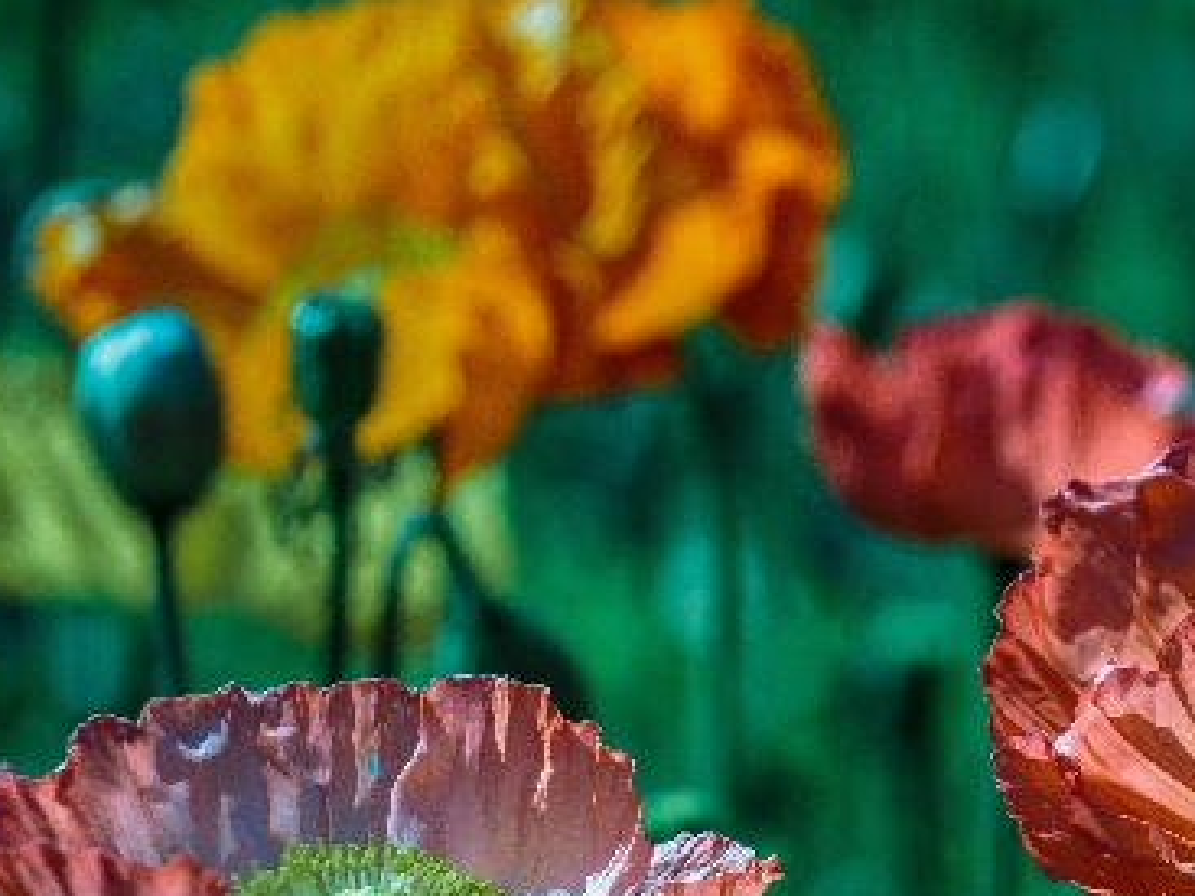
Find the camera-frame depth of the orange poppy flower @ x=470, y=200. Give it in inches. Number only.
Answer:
25
